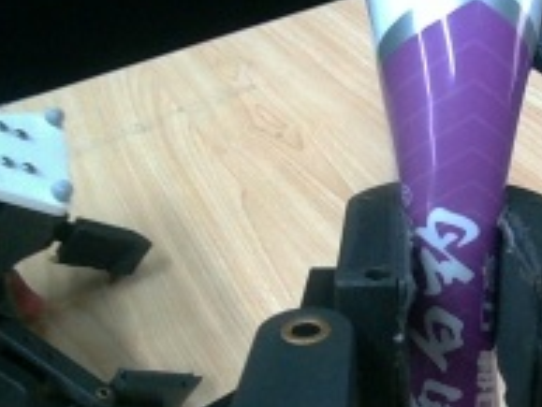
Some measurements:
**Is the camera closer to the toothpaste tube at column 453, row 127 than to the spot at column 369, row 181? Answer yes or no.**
Yes

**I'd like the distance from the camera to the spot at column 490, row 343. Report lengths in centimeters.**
I'd estimate 9.0 cm.

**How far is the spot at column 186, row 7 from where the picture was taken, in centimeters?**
That's 74.5 cm.

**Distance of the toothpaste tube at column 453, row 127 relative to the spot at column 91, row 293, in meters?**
0.294 m

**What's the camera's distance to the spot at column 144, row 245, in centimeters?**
Roughly 33.9 cm.

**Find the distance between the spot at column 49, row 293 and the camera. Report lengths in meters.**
It's 0.346 m away.

